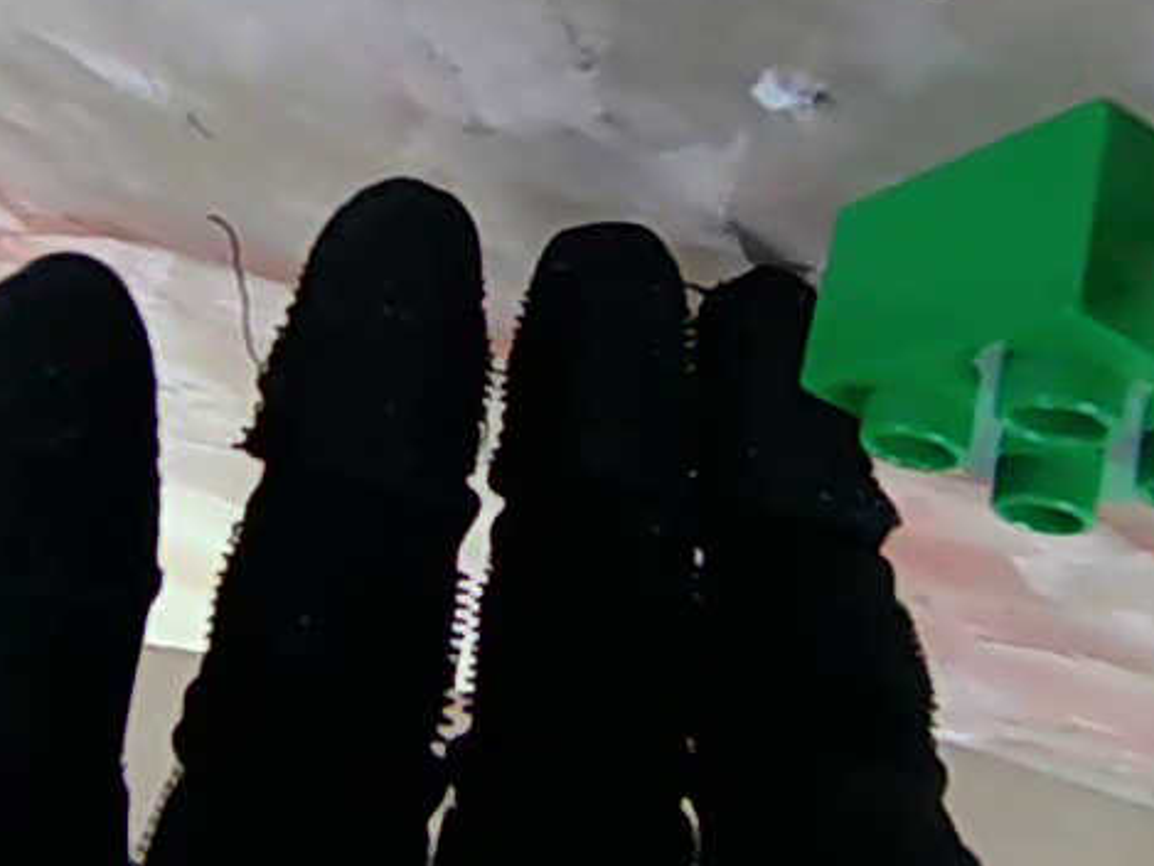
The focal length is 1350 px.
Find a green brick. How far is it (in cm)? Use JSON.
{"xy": [1024, 340], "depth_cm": 9.3}
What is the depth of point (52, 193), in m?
0.195
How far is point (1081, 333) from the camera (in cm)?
9.1
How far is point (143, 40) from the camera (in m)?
0.145
